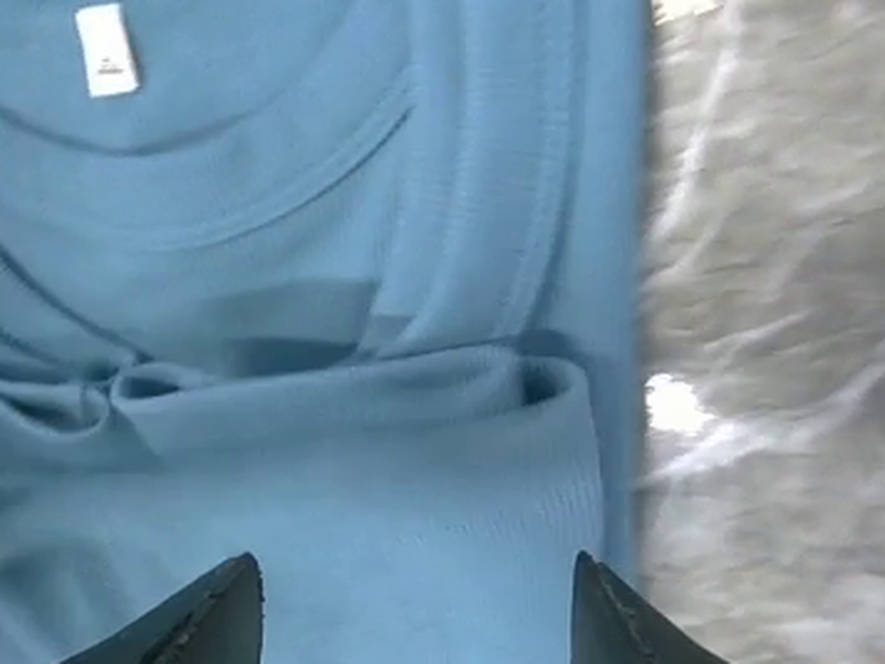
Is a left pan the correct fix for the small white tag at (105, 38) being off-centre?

yes

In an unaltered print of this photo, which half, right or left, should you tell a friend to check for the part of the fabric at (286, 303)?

left

